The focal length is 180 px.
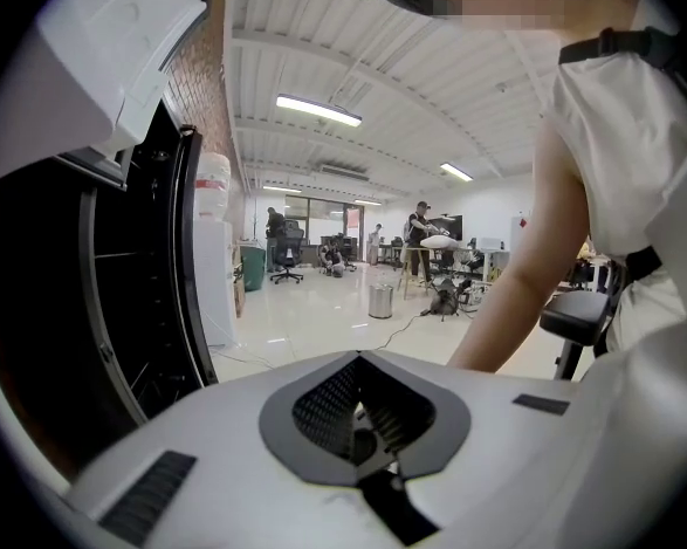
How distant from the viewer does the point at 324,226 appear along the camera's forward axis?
14.916 feet

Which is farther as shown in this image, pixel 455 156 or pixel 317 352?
pixel 455 156

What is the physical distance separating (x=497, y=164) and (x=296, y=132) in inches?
178.93

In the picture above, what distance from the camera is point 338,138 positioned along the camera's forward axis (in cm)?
297.1

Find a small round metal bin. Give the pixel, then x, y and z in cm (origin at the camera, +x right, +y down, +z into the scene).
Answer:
(382, 302), at (40.9, 30.1, 184.8)

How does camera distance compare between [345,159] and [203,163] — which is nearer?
[203,163]

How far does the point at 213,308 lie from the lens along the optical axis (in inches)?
41.44

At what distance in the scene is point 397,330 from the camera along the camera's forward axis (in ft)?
5.070

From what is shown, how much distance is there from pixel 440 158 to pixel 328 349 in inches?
172.09

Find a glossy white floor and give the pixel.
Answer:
[318, 321]

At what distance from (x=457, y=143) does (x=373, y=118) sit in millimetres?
1760

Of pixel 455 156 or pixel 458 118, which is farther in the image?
pixel 455 156

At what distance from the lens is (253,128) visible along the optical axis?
2.390 meters

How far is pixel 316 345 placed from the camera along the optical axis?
130.1 centimetres

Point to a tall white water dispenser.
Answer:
[218, 274]

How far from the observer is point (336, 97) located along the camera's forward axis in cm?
188.0

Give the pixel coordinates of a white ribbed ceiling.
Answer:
(434, 75)

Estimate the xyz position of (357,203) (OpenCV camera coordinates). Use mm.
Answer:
(387, -2010, 4725)

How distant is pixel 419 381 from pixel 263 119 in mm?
3913

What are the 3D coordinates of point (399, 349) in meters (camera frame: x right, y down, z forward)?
(0.420, 0.574, 1.262)

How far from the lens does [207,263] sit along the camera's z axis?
99.0cm

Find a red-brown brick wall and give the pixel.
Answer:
(214, 87)
